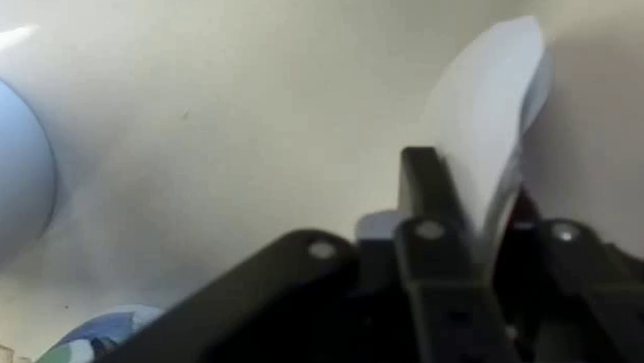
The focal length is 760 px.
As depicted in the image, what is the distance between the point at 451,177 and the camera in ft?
0.529

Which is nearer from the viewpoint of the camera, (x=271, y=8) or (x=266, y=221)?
(x=271, y=8)

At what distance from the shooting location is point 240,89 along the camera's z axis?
0.236 m

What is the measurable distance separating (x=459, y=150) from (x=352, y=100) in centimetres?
7.7

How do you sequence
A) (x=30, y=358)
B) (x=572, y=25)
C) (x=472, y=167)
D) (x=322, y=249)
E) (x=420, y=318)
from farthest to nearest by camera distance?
(x=30, y=358)
(x=572, y=25)
(x=472, y=167)
(x=322, y=249)
(x=420, y=318)

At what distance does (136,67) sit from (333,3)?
66 millimetres

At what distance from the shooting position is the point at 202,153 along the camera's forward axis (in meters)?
0.244

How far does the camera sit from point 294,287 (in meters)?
0.111

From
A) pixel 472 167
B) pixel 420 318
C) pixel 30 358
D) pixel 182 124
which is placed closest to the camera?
pixel 420 318

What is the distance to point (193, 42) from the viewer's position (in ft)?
0.762

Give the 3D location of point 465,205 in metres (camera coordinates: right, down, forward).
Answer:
(0.030, 0.005, 0.158)

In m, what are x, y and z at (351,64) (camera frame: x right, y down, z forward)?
(0.009, -0.036, 0.230)

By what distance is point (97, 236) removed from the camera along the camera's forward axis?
0.256 meters

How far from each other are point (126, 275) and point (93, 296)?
0.015 metres

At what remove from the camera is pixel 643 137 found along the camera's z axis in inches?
9.05

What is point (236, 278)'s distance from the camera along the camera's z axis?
11.4 cm

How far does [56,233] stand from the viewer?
0.258m

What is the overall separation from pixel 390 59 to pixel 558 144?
0.191 feet

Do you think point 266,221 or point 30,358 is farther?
point 30,358

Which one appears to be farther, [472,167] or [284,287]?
[472,167]

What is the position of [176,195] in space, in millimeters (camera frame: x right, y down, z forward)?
(-48, 4, 249)

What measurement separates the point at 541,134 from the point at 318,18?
7.7cm

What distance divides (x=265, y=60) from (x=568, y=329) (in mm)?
146
